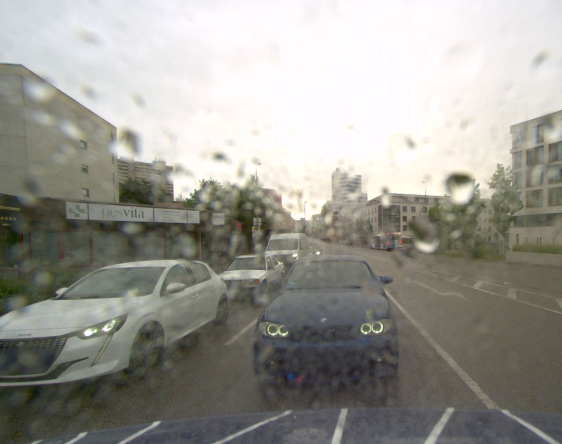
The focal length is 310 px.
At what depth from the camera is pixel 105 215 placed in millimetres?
18330

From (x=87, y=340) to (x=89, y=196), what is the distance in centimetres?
4357

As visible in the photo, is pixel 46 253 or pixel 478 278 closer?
pixel 478 278

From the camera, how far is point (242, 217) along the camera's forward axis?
149 feet

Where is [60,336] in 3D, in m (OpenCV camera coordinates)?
(-2.34, 1.29, 3.93)

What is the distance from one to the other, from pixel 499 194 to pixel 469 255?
721 centimetres

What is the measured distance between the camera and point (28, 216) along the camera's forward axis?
17.0 meters

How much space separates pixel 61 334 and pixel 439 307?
7417mm

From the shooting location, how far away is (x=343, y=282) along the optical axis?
615cm

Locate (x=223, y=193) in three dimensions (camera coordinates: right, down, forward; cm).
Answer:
(-714, -374, 4633)

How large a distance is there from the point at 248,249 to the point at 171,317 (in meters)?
48.0

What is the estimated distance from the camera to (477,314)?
6355 millimetres

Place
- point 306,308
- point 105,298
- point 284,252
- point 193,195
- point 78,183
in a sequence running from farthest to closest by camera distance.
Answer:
point 193,195 → point 78,183 → point 284,252 → point 105,298 → point 306,308

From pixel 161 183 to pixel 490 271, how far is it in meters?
77.6

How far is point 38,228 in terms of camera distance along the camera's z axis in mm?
18144

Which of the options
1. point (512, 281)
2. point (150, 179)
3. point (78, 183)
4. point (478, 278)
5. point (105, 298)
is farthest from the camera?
point (150, 179)

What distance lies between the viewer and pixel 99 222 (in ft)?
59.7

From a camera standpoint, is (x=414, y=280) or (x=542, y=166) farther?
(x=542, y=166)

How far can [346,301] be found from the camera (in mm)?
4085

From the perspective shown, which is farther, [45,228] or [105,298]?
[45,228]

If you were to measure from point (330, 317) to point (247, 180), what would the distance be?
1761 inches

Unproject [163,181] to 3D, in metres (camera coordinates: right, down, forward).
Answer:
(-26.00, -9.14, 82.41)

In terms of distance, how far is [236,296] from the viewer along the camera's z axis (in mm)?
9601
